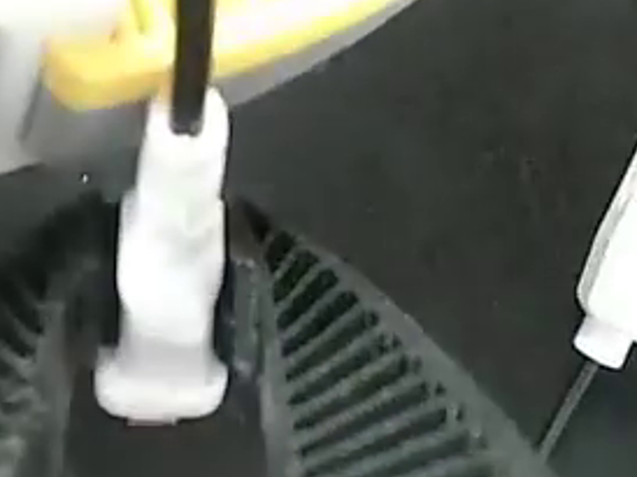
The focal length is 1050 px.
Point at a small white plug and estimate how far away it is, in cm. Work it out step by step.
Location: (161, 292)
Edges: (118, 257), (225, 258)
Size in the image = √((225 - 118)² + (258 - 257)²) = 107 px
Real size ≈ 1.2 cm
Distance from the camera = focal length · real size / size in the image = 1050 · 1.2 / 107 = 11.8 cm
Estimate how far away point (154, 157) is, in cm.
10.4
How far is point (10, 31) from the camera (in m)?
0.088
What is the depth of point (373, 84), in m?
0.243
